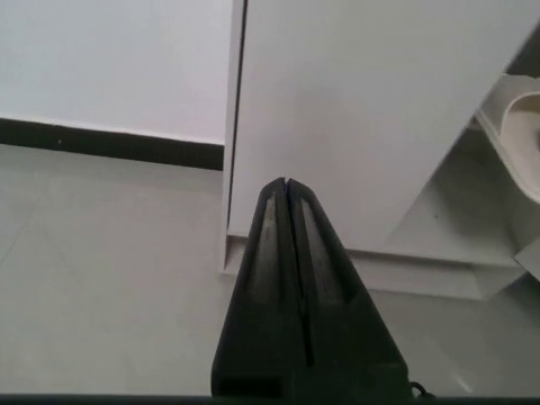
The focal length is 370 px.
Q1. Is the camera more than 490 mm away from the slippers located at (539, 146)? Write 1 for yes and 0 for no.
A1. 0

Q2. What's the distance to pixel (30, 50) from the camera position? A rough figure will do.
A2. Judging by eye, pixel (30, 50) is 512 mm from the camera.

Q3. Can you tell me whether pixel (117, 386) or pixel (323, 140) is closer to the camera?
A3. Between pixel (117, 386) and pixel (323, 140), the lens is nearest to pixel (323, 140).

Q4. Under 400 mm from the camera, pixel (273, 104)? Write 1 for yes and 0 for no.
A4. 1

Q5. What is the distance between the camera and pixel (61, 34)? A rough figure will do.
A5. The range from the camera to pixel (61, 34) is 495 mm.

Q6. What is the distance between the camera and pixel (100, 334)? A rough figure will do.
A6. The distance from the camera to pixel (100, 334) comes out to 473 mm.

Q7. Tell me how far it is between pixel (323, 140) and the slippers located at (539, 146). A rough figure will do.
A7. The distance of pixel (323, 140) from the slippers located at (539, 146) is about 200 mm.

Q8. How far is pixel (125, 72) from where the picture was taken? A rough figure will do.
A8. The distance from the camera to pixel (125, 72) is 534 mm.

